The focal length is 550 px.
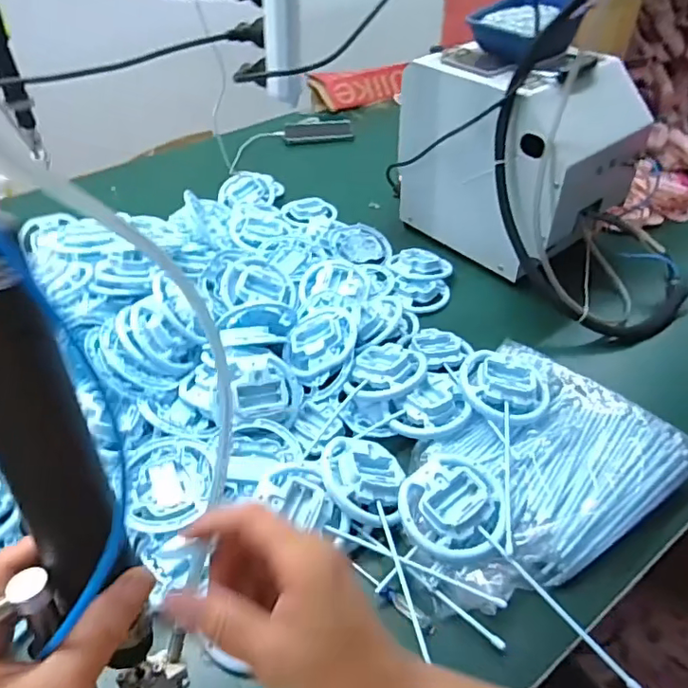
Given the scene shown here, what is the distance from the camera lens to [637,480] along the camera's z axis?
54.9 centimetres

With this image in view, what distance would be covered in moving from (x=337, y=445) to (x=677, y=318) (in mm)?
545

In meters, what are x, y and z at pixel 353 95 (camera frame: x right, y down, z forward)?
(0.023, -0.635, 1.400)

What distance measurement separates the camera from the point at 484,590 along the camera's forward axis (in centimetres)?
49.1

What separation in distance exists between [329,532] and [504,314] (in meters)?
0.479

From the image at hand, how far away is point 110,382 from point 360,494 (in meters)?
0.299

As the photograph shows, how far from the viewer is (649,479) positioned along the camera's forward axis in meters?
0.555

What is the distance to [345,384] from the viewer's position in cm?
66.3

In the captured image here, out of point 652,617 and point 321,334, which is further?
point 652,617

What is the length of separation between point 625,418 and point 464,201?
0.389 metres

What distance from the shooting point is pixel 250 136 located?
1.263 meters

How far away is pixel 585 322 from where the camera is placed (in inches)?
29.84

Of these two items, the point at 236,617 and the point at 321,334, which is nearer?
the point at 236,617

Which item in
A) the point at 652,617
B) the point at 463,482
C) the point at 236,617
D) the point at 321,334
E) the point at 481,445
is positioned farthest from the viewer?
the point at 652,617

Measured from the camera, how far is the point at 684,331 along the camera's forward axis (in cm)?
77.8

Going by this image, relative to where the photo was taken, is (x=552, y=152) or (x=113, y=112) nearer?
(x=552, y=152)

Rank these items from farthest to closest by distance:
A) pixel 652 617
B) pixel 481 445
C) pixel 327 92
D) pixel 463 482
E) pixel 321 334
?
pixel 327 92 > pixel 652 617 > pixel 321 334 > pixel 481 445 > pixel 463 482

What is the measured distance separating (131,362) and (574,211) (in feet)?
2.053

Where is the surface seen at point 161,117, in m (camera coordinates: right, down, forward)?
(-0.411, -0.509, 1.234)

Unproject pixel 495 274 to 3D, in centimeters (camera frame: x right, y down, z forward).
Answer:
(23.6, -10.9, 85.7)

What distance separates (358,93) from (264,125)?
0.278 metres

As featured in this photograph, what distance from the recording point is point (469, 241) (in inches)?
34.31

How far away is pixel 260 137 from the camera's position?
1.264 m
